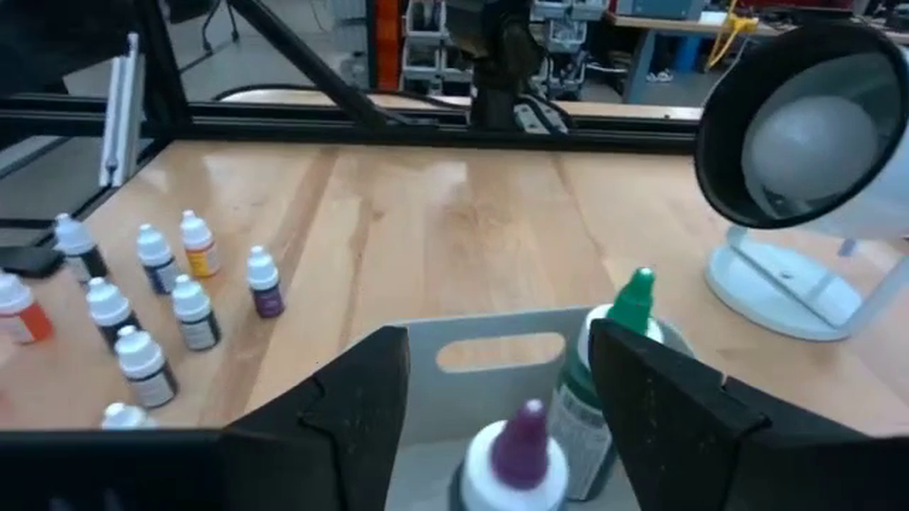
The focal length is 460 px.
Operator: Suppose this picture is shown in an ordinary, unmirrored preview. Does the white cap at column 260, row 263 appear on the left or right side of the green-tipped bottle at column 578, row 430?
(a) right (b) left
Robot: b
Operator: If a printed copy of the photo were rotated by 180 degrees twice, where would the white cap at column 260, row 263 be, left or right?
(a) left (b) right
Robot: a
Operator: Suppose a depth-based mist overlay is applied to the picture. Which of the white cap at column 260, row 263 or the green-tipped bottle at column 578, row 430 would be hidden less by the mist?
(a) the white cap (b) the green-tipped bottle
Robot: b
